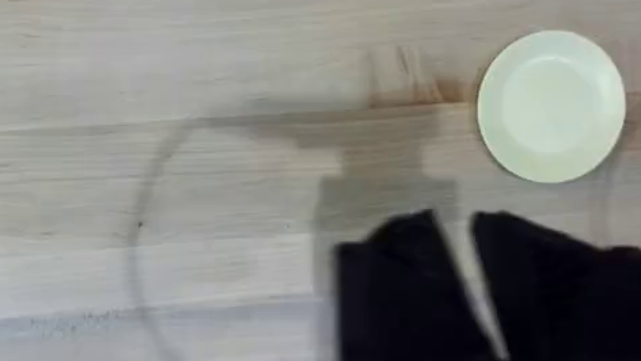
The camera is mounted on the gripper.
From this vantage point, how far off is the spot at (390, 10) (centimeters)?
37.3 centimeters or so.
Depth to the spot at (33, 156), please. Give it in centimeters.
I'd say 37.5 centimeters.
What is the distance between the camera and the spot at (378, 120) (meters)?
Roughly 0.378 meters.
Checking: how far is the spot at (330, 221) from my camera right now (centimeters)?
Roughly 38.1 centimeters.
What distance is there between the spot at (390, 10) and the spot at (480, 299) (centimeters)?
Estimated: 22.6 centimeters.
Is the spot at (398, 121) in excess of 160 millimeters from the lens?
Yes
